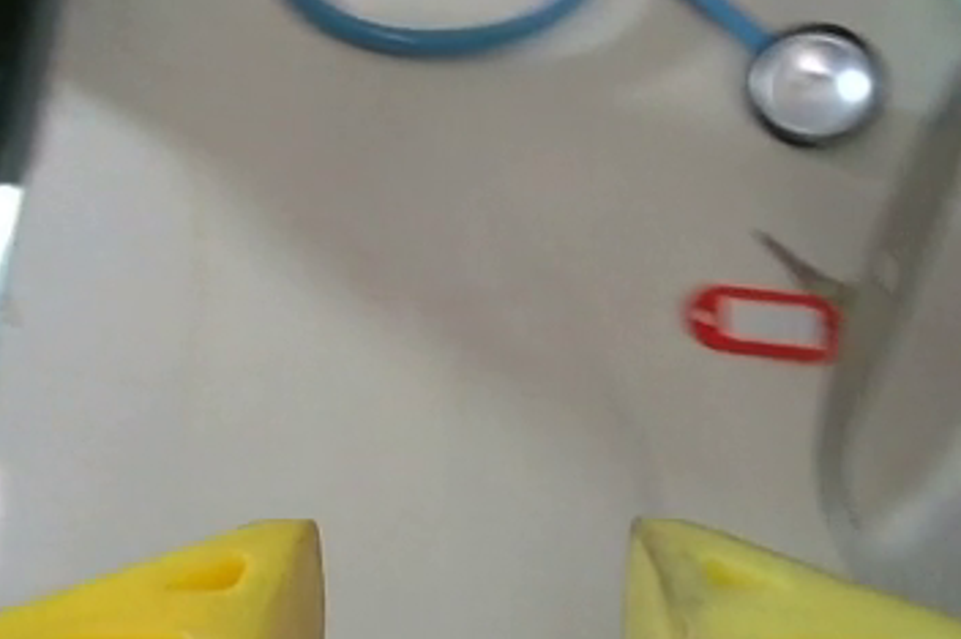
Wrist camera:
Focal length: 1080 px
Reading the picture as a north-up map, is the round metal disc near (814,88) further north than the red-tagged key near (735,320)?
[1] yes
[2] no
1
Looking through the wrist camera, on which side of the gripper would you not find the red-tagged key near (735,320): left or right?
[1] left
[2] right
1
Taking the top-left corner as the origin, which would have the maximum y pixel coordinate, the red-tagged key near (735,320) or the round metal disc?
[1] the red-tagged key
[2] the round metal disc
1
